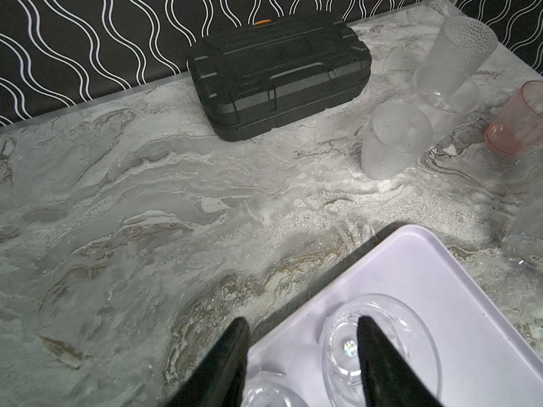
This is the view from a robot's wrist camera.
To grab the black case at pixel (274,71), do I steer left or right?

Left

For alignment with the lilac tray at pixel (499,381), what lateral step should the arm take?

19.7cm right

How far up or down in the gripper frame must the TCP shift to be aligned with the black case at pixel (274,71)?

8.6cm up

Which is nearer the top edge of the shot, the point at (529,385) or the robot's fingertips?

The robot's fingertips

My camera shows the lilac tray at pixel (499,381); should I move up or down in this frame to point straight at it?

Down

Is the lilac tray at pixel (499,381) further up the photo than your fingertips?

No

